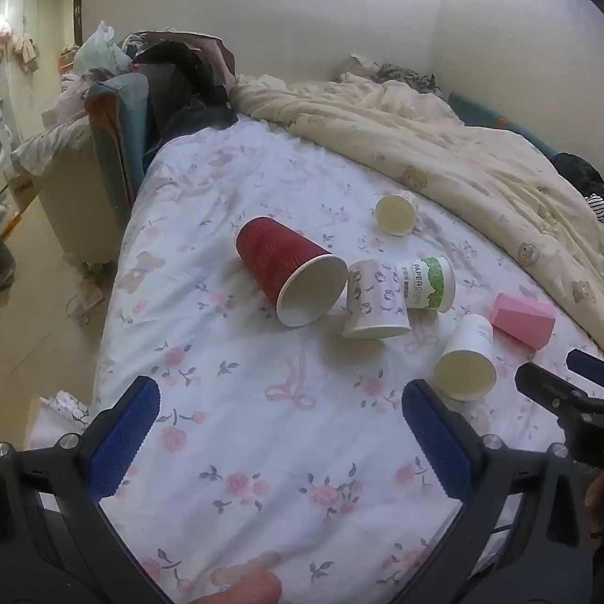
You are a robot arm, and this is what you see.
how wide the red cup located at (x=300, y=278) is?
About 73 mm across.
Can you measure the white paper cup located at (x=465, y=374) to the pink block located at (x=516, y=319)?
It comes to 157 mm.
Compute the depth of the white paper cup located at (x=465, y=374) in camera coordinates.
Around 244 mm.
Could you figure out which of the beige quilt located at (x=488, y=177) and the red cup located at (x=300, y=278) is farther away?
The beige quilt, by depth.
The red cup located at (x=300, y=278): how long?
Around 132 mm long.
